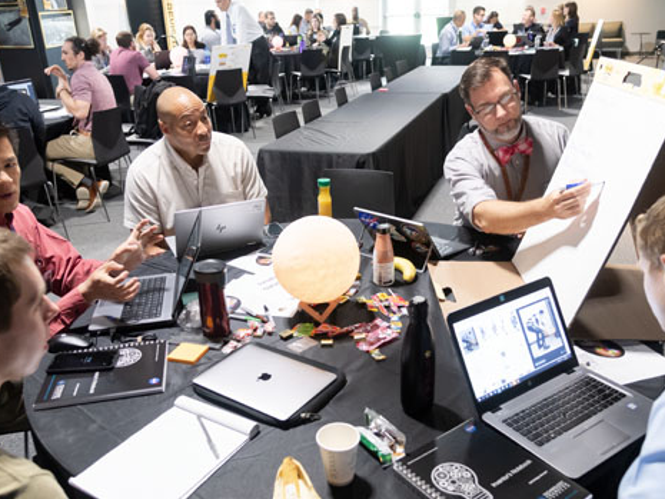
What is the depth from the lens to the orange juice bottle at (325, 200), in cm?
217.0
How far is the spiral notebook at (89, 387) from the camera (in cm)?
145.1
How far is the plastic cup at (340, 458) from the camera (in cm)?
109.4
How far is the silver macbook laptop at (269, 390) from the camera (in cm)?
139.9
